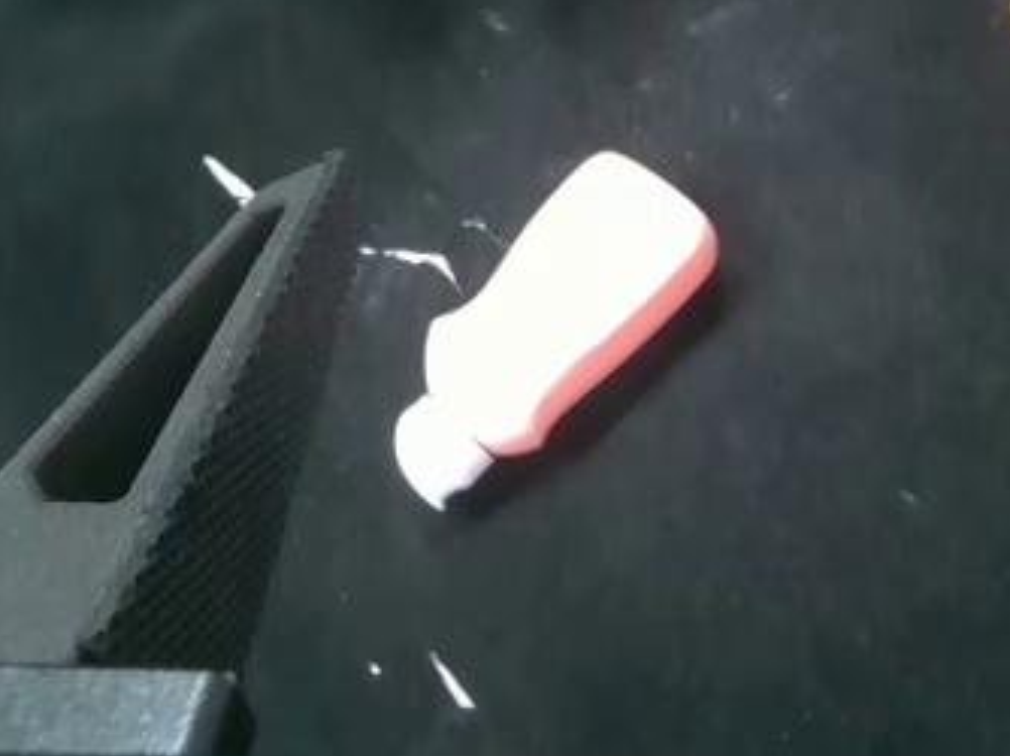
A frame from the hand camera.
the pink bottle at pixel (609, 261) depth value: 296mm
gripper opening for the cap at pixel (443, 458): 28mm
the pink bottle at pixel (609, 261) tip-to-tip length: 115mm
